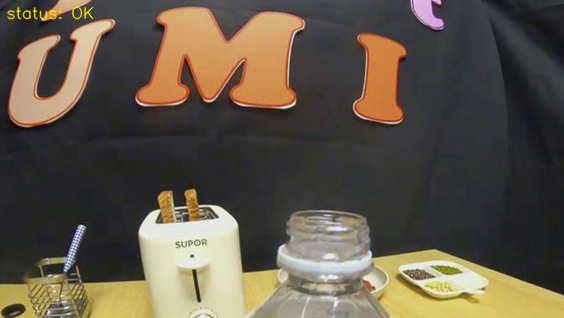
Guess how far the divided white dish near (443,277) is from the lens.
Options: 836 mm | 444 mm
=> 444 mm
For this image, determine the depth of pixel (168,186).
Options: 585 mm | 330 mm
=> 585 mm
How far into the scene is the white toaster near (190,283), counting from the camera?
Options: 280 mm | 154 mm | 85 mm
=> 280 mm
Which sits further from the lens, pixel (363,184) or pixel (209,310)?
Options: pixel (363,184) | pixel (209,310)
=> pixel (363,184)
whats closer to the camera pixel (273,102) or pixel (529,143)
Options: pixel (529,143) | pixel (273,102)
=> pixel (273,102)
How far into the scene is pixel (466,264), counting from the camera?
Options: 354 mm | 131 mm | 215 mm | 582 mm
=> 582 mm
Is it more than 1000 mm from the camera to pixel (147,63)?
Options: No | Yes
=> No
